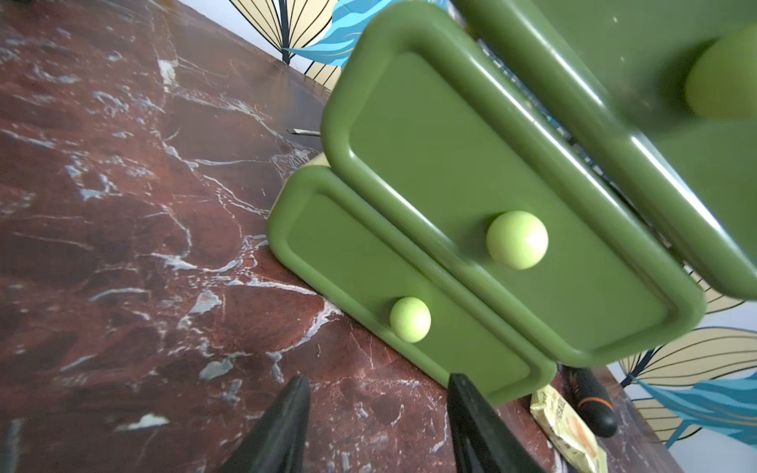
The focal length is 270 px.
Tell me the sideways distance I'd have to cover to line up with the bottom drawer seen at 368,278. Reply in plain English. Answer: Around 5 millimeters to the left.
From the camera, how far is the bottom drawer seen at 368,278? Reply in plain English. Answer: 161 millimeters from the camera.
